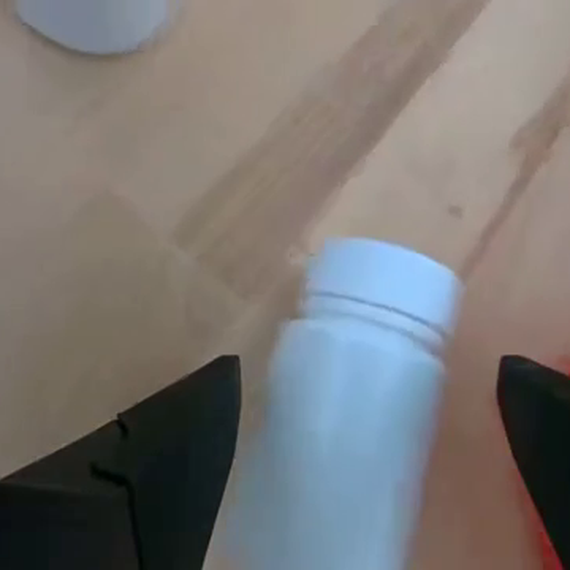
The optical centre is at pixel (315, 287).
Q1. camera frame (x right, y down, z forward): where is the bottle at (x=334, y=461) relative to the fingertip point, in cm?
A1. -0.7, 1.7, -0.4

